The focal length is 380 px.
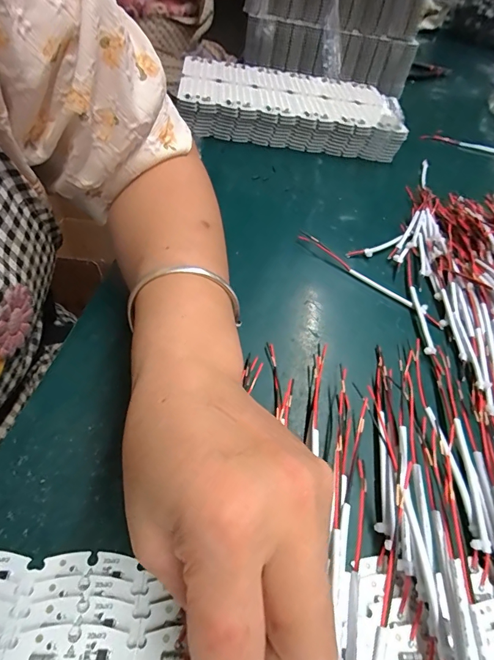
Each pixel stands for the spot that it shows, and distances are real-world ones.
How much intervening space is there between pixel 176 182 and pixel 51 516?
0.704ft

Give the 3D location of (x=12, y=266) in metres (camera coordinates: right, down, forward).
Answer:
(-0.129, -0.035, 0.208)

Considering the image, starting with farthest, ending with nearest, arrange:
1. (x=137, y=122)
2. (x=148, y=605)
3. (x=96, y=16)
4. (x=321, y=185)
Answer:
1. (x=321, y=185)
2. (x=137, y=122)
3. (x=96, y=16)
4. (x=148, y=605)

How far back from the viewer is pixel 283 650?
11.4cm

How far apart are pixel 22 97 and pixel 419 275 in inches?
12.75

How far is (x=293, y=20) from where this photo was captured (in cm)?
63.3

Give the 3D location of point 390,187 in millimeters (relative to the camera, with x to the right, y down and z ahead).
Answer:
(185, -183, 485)

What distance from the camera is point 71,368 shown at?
0.252 m

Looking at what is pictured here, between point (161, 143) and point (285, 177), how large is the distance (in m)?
0.230

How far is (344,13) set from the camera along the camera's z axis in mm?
627

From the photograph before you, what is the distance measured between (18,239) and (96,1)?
0.130 meters

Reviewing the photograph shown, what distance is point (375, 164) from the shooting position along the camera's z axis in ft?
1.699

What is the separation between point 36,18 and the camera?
0.587ft

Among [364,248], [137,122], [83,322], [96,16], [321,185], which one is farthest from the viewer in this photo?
[321,185]

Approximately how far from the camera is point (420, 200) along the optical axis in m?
0.447

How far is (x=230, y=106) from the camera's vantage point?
0.470 meters

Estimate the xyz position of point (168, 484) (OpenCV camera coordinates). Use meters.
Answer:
(-0.025, 0.049, 0.120)

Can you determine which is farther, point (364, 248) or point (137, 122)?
point (364, 248)

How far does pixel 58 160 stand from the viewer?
248 mm

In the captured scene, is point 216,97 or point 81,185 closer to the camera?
point 81,185

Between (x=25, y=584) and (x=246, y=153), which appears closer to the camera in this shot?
(x=25, y=584)

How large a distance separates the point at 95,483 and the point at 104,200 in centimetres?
19.2

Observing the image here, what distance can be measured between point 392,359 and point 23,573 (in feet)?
0.844
